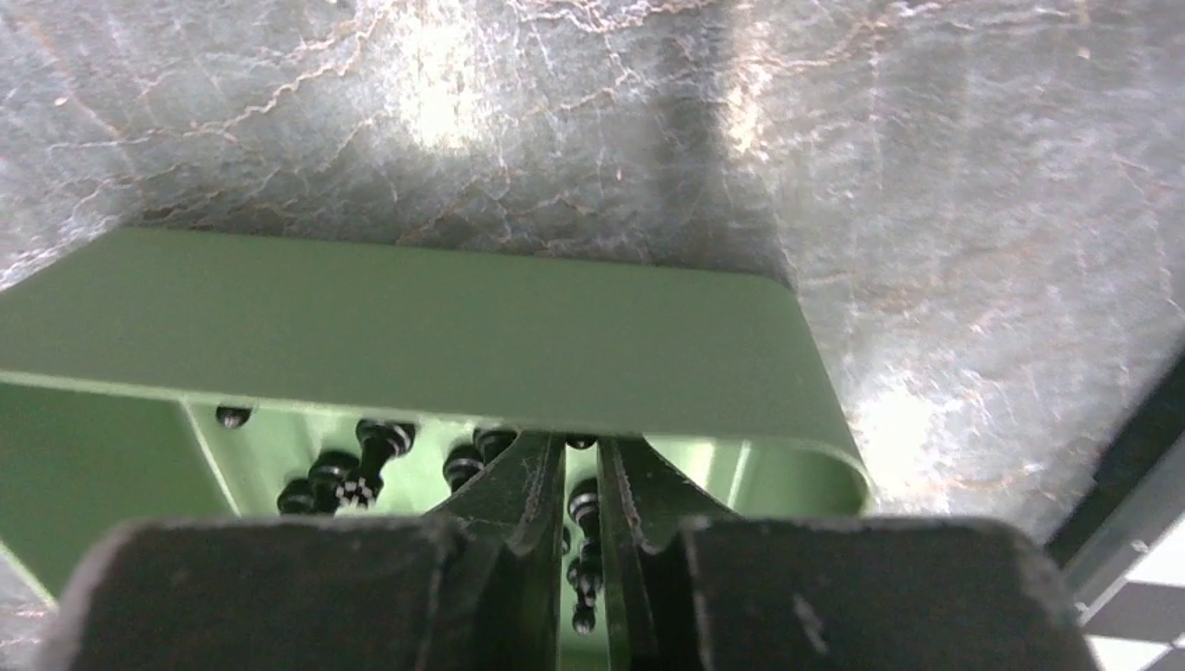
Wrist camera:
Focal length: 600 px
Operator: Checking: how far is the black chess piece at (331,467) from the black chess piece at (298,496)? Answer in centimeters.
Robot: 2.2 centimetres
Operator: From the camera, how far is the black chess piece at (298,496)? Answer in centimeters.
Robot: 19.9 centimetres
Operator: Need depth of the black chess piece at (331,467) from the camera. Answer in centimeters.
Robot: 18.9 centimetres
